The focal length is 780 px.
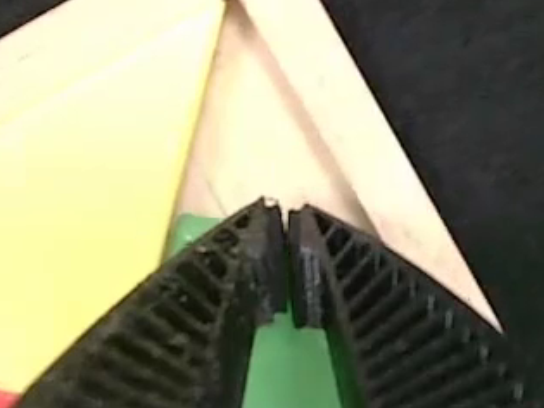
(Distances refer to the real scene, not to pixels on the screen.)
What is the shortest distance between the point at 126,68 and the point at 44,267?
0.115 ft

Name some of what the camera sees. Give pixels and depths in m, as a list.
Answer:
- yellow triangle (30,239): 0.130 m

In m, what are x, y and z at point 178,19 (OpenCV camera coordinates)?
(-0.014, -0.028, 0.119)

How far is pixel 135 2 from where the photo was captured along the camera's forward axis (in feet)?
0.386

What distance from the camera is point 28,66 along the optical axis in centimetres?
12.1

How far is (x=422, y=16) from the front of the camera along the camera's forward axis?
0.122 meters

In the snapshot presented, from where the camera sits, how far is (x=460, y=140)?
0.130 metres

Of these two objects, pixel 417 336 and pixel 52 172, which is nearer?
pixel 417 336

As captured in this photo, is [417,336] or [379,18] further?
[379,18]

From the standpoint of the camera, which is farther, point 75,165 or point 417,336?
point 75,165

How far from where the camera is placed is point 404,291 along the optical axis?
4.25 inches

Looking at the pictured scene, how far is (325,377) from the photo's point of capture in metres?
0.130

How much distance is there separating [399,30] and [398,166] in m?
0.022

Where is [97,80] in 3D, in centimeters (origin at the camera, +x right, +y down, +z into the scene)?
(-2.7, -1.9, 12.2)

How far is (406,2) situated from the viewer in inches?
4.75

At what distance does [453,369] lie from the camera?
0.095 meters
